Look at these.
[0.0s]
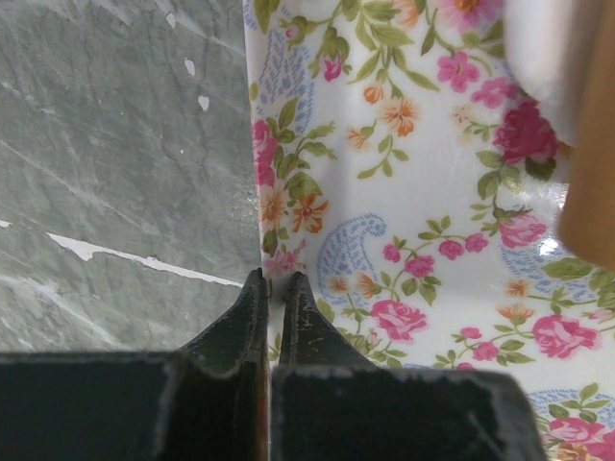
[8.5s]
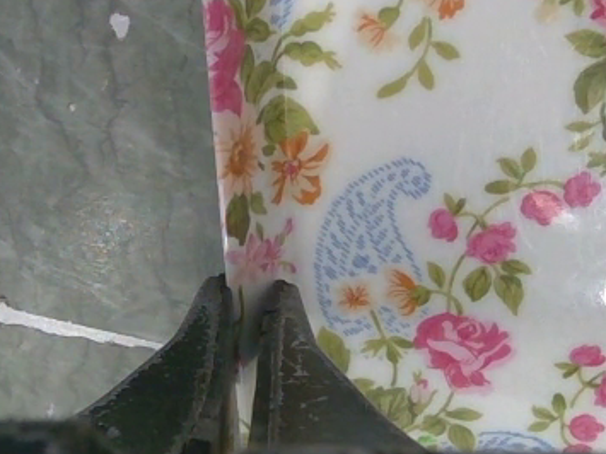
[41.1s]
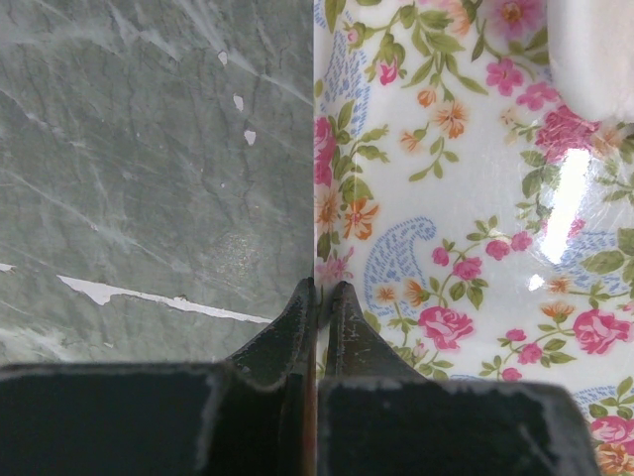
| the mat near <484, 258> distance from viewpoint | 138 millimeters. |
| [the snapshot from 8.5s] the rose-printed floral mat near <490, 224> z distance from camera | 143 millimeters. |
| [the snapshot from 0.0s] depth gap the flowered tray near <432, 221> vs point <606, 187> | 45 millimeters. |
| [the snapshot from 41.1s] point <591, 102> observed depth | 97 millimeters. |
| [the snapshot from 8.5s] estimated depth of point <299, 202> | 145 millimeters. |
